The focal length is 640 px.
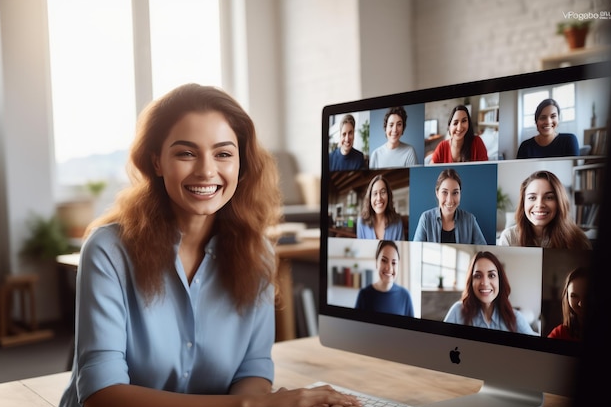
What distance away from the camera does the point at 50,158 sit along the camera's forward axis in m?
5.26

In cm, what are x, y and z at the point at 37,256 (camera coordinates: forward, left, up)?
(505, 210, -42)

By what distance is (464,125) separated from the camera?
3.38ft

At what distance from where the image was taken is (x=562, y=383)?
921mm

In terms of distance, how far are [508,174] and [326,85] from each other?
210 inches

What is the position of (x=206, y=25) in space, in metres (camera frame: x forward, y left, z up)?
(6.50, 1.00, 1.79)

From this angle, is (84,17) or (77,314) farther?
(84,17)

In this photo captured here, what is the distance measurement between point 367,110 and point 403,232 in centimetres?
24

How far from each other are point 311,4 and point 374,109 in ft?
17.7

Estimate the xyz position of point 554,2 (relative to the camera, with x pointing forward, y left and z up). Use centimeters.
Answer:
(513, -198, 160)

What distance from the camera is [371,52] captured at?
5.95 meters

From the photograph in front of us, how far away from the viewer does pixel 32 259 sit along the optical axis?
16.6 feet

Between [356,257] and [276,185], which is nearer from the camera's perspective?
[356,257]

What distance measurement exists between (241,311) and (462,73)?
16.5ft

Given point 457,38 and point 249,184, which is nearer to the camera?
point 249,184

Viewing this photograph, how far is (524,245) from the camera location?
3.11 feet

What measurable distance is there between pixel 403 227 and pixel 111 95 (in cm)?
517

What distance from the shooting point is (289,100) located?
6.64 meters

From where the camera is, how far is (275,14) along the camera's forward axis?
671cm

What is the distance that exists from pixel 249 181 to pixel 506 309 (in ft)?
1.93

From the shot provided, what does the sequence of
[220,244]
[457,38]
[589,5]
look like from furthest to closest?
[457,38] > [589,5] > [220,244]

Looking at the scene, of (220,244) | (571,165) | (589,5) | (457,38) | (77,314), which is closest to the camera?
(571,165)

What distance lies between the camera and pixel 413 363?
3.65 feet
